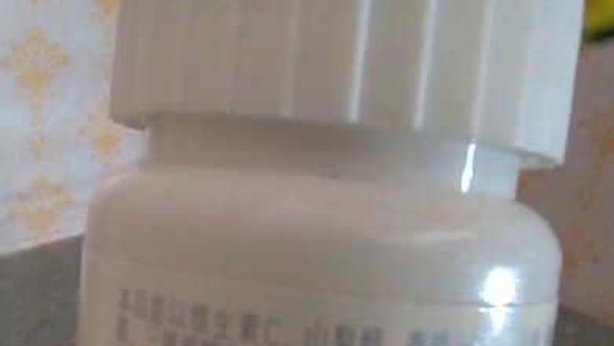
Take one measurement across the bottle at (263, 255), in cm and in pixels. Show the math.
Physical size ≈ 4.5 cm
Opposite edges: (84, 240), (557, 281)
Size in pixels = sqrt((557 - 84)^2 + (281 - 240)^2) = 475 px
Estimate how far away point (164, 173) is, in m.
0.057
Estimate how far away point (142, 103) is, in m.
0.059
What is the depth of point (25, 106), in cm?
50.0
